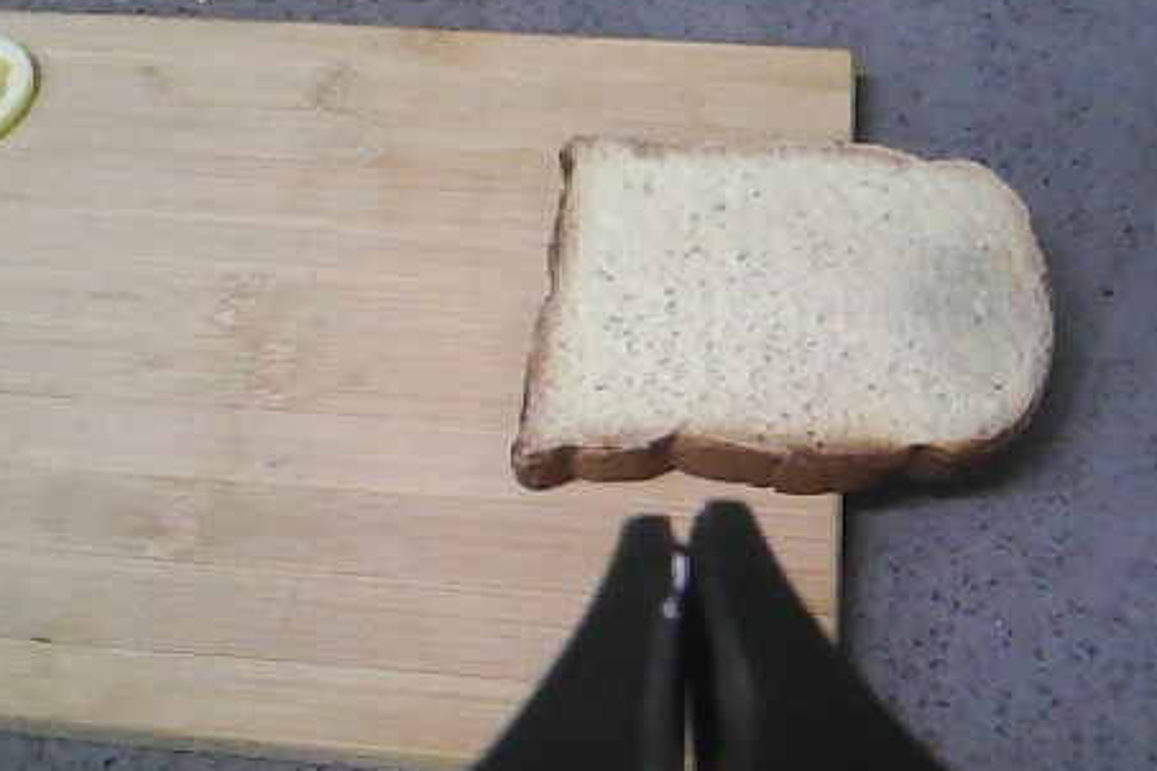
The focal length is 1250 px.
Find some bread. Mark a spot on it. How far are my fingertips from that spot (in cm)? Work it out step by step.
Where the fingertips would meet: at (708, 606), depth ≈ 11.7 cm
Bread: at (787, 302), depth ≈ 34.3 cm
Ahead = object depth - fingertip depth = 34.3 - 11.7 = 22.6 cm
Right of the fingertips ≈ 2.7 cm
Down from the fingertips ≈ -2.1 cm
Distance = √(ahead² + right² + down²) = √(22.6² + 2.7² + (-2.1)²) = 22.9 cm
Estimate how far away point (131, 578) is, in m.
0.320
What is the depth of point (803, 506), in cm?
32.5
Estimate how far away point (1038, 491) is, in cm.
34.1
